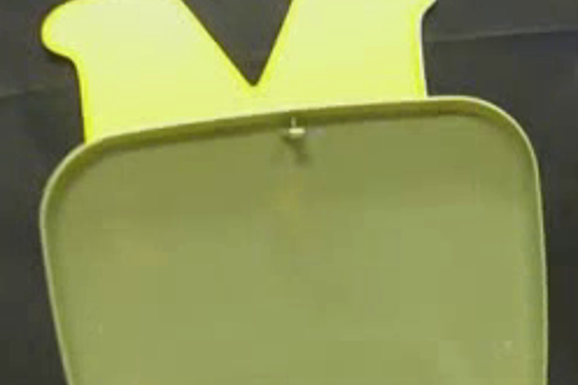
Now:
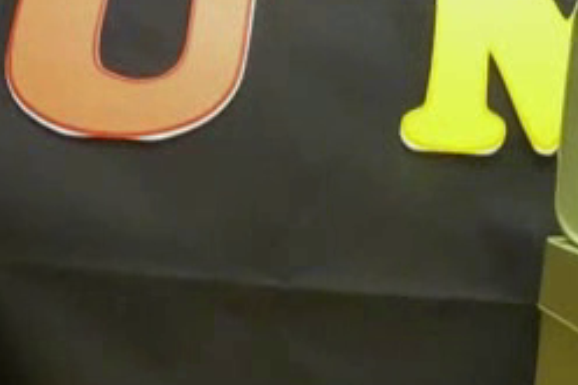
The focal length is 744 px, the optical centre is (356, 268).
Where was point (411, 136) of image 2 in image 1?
hidden
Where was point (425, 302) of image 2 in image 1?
out of view
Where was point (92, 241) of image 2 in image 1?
out of view
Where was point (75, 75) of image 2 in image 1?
out of view
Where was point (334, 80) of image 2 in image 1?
out of view
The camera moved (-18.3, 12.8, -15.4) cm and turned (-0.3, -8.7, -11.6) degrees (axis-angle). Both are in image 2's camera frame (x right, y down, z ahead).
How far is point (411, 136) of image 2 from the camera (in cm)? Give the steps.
Same point in image 1: hidden, so can't triangulate
Depth ~ 73.7 cm
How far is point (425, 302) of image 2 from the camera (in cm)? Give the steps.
Same point in image 1: out of view, so can't triangulate
Depth ~ 73.9 cm
